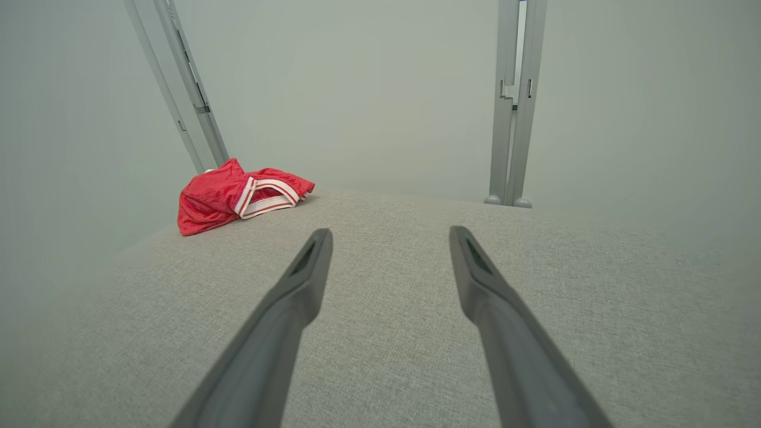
Checking the grey cushion against the garment at x=228, y=194, the farther from the camera turns out to be the garment.
The true length of the garment at x=228, y=194, not its pixel size, is 18.2 cm.
The distance from the grey cushion at x=654, y=334 to the garment at x=228, y=194 is 51.5 cm.
